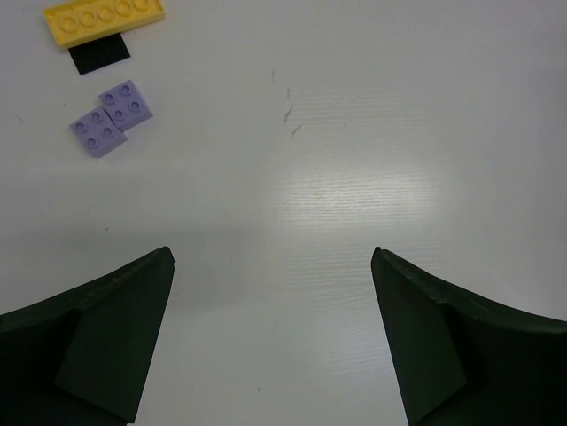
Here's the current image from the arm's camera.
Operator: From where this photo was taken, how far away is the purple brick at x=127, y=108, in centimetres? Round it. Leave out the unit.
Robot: 30
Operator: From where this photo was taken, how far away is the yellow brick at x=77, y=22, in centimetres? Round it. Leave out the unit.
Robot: 30
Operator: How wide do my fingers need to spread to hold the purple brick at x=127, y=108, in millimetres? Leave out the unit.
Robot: 32
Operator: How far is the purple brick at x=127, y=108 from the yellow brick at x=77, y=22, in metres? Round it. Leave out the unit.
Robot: 0.08
